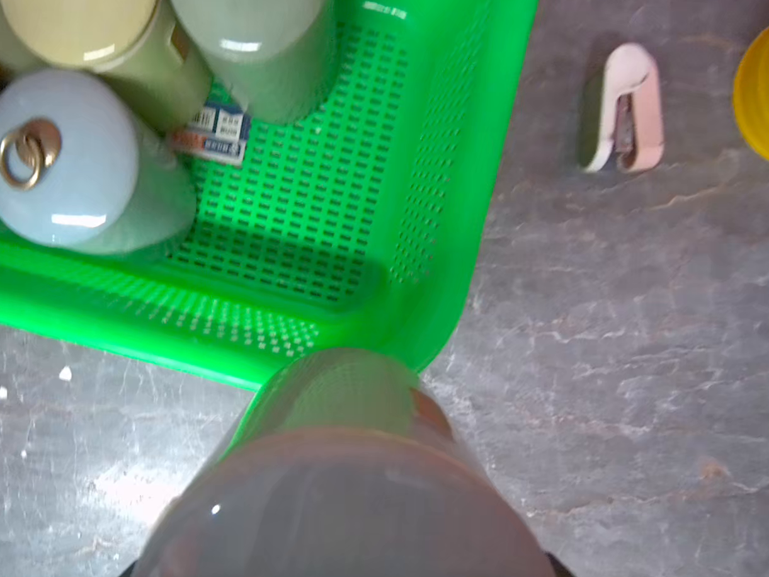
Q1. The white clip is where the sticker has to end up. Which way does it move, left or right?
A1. right

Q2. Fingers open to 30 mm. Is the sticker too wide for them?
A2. yes

